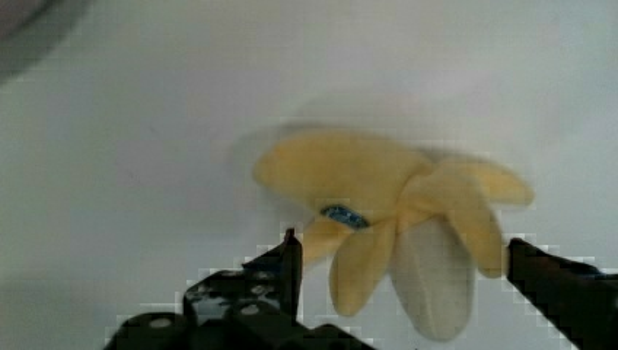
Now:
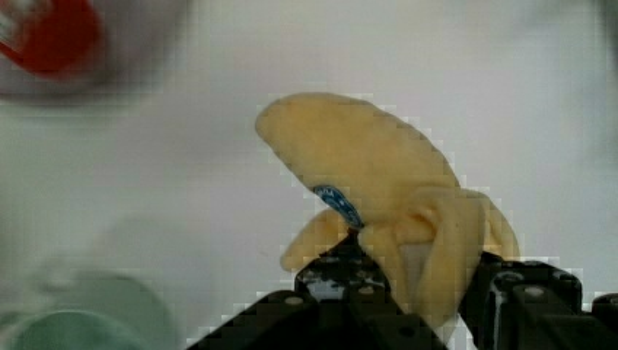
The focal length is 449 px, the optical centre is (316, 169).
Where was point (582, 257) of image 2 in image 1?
out of view
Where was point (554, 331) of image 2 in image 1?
on the gripper
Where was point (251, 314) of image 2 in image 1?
on the gripper
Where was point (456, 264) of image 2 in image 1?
moved
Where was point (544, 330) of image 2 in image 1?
on the gripper
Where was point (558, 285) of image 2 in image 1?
on the gripper
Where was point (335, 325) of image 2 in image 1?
on the gripper
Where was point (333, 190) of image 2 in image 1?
moved
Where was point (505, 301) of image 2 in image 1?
on the gripper
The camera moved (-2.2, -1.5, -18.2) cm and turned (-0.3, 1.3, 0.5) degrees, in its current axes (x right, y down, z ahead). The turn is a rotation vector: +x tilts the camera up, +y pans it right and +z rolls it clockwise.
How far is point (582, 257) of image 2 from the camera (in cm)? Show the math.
Match in image 1: out of view, so can't triangulate
Depth by eye ≈ 36.1 cm
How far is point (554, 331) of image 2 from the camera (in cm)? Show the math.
Match in image 1: it moves with the camera, so can't triangulate
Depth by eye ≈ 9.1 cm
